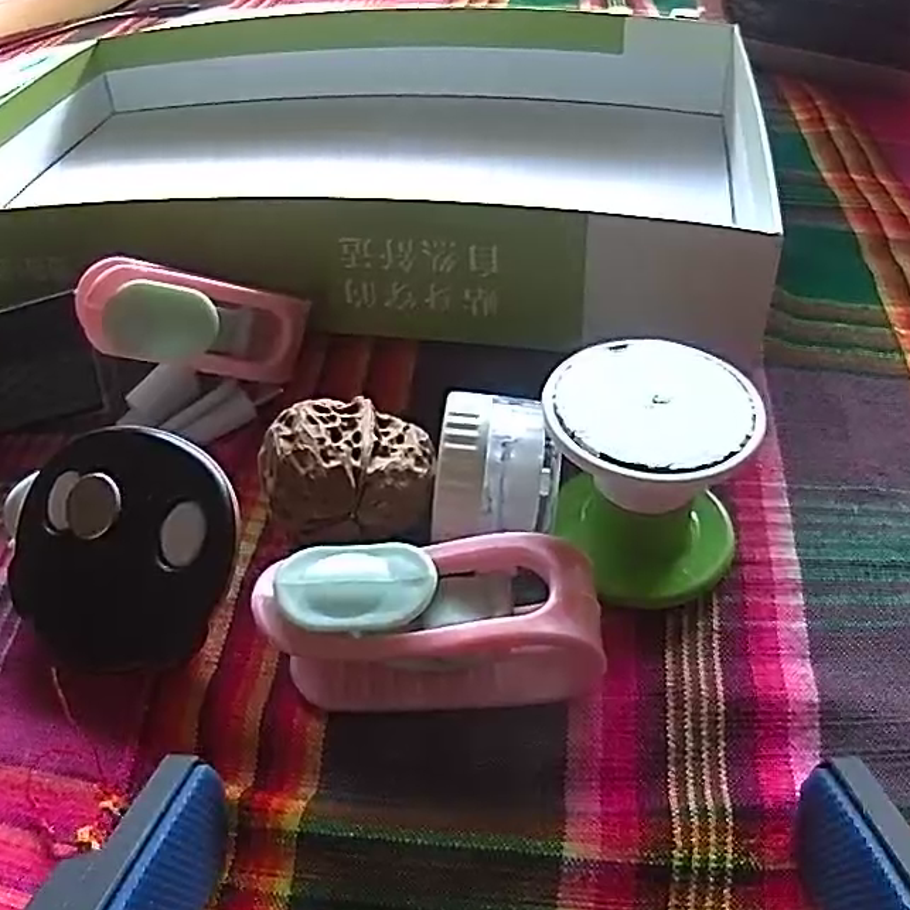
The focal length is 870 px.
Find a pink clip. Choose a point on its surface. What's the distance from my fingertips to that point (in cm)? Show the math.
Where the fingertips would meet: at (510, 779), depth ≈ 12.9 cm
Pink clip: at (545, 654), depth ≈ 12.3 cm
Ahead = object depth - fingertip depth = 12.3 - 12.9 = -0.6 cm
Right of the fingertips ≈ 0.5 cm
Down from the fingertips ≈ -2.0 cm
Total distance = sqrt(ahead^2 + right^2 + down^2) = sqrt((-0.6)^2 + 0.5^2 + (-2.0)^2) = 2.1 cm
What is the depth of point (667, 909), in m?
0.111
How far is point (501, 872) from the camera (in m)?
0.114
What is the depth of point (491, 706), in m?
0.131
